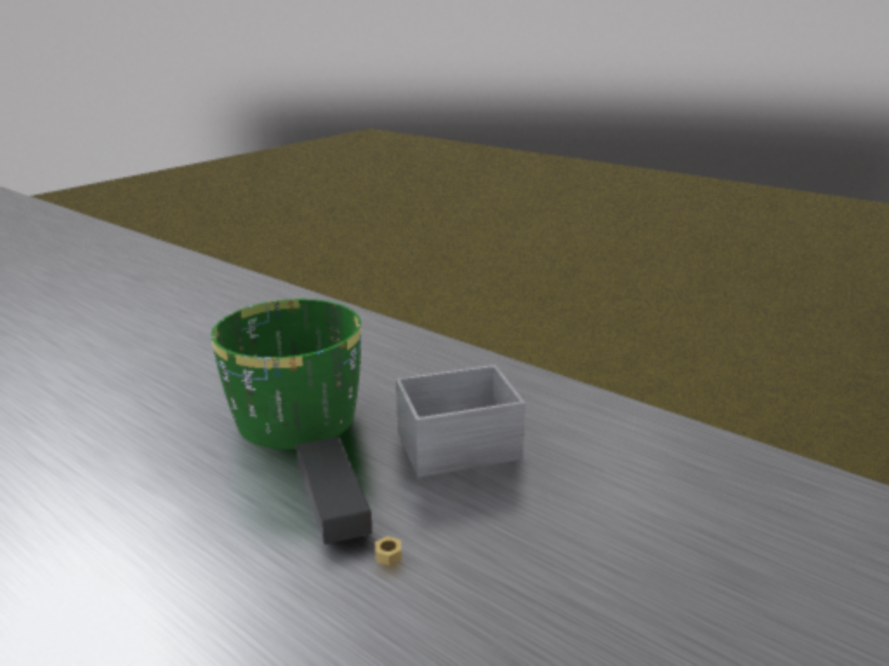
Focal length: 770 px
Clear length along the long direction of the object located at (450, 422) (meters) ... 0.08
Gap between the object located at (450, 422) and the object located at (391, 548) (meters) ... 0.08
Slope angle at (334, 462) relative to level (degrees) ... 0
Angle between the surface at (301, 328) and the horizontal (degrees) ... 85
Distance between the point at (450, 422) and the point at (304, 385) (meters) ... 0.11
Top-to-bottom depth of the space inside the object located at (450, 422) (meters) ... 0.05
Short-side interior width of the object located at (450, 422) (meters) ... 0.06
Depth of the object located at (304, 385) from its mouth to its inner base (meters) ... 0.08
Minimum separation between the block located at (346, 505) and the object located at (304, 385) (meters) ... 0.02
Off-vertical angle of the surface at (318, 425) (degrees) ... 10
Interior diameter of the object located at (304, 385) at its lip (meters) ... 0.11
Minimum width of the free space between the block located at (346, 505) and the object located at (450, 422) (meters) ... 0.05
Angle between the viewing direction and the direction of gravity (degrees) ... 65
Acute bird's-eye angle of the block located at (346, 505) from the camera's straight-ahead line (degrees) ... 20
